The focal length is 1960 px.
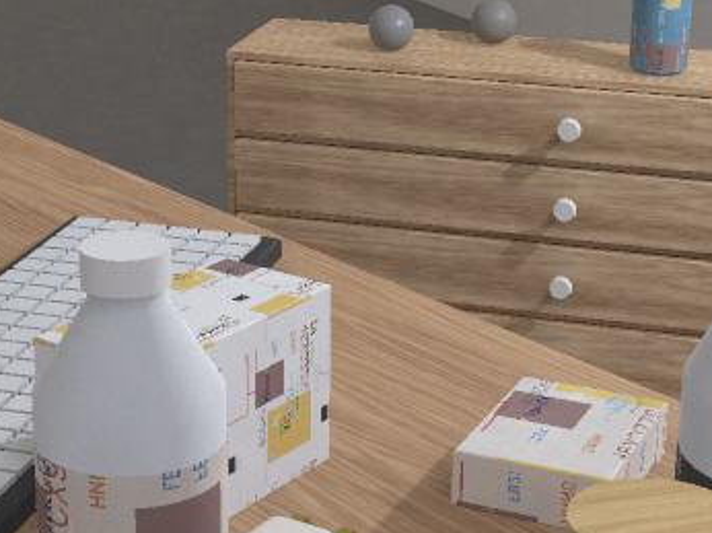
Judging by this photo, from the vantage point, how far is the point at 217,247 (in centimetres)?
110.1

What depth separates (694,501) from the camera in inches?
13.05

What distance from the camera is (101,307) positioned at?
2.084 feet

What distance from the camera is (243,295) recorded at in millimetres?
835

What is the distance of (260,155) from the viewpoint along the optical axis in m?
2.452

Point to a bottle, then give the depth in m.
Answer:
(130, 494), 0.634 m

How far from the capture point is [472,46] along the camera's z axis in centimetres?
246.8
